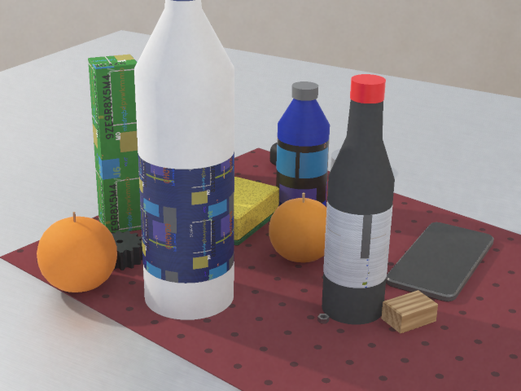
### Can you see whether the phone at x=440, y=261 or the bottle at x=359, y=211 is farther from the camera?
the phone

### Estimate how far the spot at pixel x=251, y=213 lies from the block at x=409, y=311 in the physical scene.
approximately 23.8 cm

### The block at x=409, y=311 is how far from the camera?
approximately 81.7 cm

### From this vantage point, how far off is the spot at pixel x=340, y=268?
approximately 81.5 cm

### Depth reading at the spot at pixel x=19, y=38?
approximately 325.7 cm

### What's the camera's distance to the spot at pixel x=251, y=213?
approximately 98.2 cm

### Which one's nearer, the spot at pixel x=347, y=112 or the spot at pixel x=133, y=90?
the spot at pixel x=133, y=90

